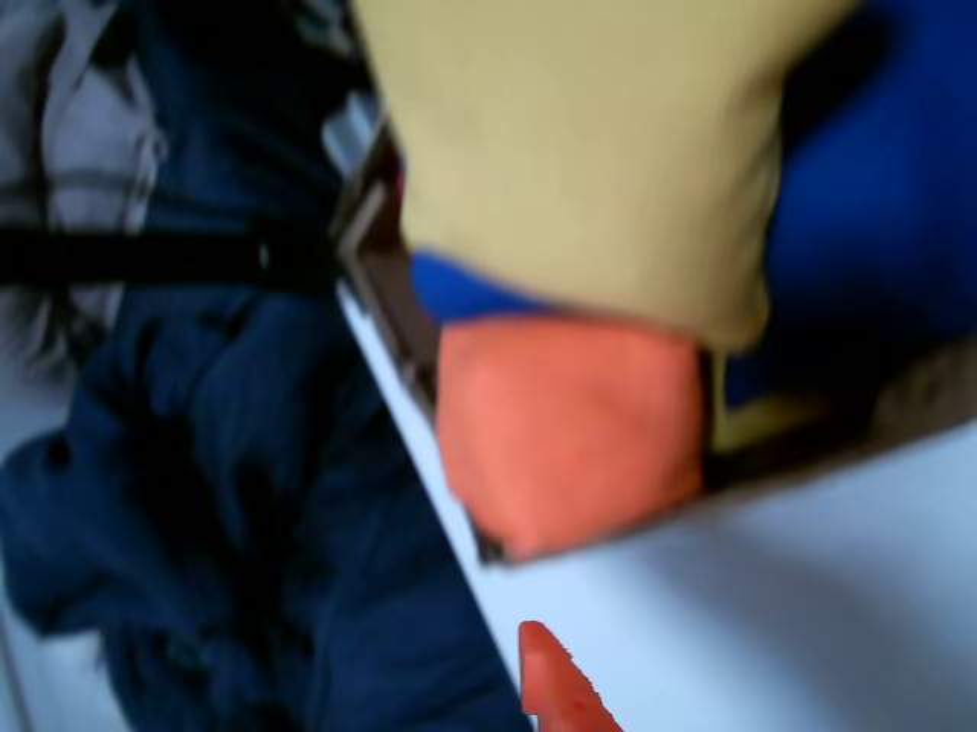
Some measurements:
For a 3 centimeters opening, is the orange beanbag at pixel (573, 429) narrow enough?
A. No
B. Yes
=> A
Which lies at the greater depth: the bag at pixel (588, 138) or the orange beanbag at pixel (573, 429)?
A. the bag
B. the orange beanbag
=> B
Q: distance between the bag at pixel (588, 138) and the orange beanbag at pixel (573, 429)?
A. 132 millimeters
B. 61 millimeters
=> B
